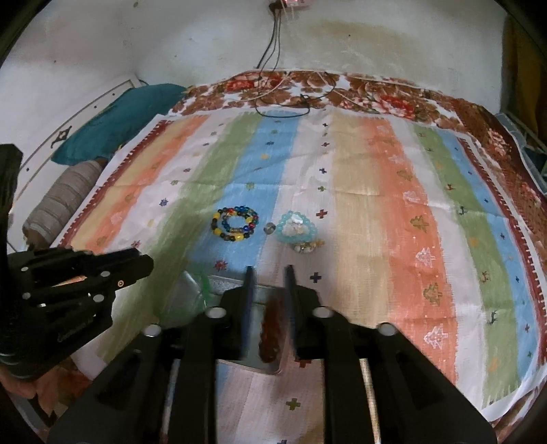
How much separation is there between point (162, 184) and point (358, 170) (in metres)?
0.44

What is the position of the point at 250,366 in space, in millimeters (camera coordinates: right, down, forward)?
(-20, 129, 156)

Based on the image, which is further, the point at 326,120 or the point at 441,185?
the point at 326,120

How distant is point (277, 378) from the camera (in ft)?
0.63

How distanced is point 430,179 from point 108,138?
1.02m

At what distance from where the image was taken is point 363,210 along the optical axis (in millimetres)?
336

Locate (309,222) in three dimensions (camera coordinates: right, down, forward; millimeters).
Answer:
(58, -1, 333)

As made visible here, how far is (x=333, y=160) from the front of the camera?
428 millimetres

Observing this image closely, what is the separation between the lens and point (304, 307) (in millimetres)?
79

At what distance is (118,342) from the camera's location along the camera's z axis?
0.704 ft

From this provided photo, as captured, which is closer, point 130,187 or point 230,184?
point 230,184

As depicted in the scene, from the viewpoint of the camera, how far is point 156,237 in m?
0.35

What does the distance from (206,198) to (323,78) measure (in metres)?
0.71

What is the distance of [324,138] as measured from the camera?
49.4 centimetres

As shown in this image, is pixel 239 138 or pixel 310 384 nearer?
pixel 310 384

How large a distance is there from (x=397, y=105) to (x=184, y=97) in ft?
3.05

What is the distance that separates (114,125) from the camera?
0.58m
